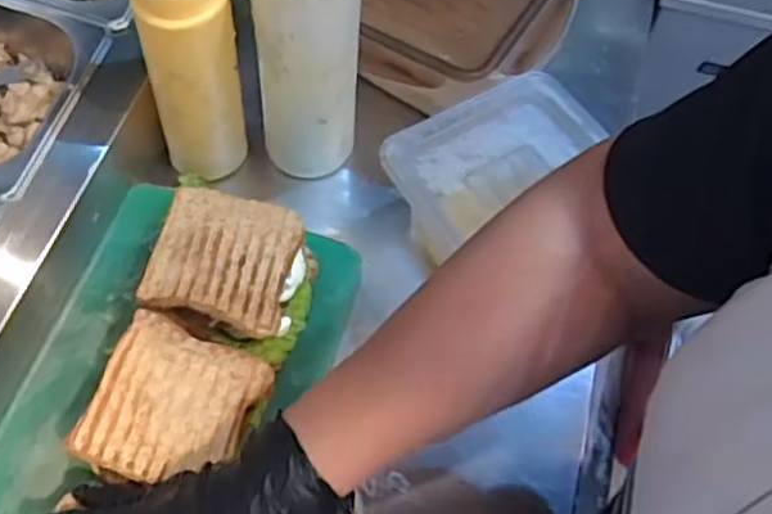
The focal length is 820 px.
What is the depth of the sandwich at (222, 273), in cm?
58.2
